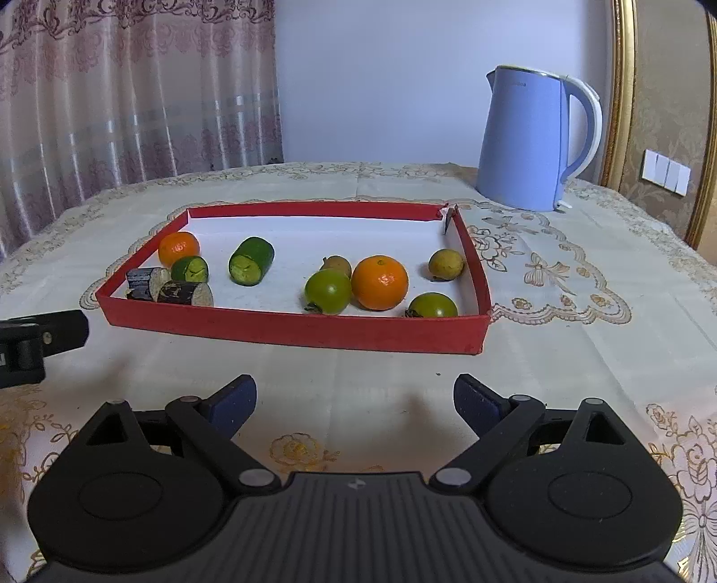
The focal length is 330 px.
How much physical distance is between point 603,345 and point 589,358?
0.028 m

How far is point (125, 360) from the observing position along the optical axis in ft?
0.683

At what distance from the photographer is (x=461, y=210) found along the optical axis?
43.7 centimetres

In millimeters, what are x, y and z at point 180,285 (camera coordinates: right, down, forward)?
(-131, -10, 227)

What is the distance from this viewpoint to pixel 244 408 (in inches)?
4.28

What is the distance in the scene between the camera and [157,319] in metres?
0.221

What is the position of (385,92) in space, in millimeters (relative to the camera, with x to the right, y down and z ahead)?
(103, -710, 1001)

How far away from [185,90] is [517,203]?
1.025 m

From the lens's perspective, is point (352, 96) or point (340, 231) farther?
point (352, 96)

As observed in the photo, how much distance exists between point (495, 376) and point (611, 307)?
173 millimetres

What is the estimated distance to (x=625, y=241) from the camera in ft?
1.272

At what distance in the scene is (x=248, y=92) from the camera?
1088 millimetres

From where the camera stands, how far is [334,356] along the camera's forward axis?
220mm

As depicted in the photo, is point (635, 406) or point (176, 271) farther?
point (176, 271)

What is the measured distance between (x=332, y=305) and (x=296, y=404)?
0.257ft

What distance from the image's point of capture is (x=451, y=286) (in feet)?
0.926

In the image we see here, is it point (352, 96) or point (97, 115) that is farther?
point (352, 96)

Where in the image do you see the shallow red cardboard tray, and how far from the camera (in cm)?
(287, 327), 21.1 cm
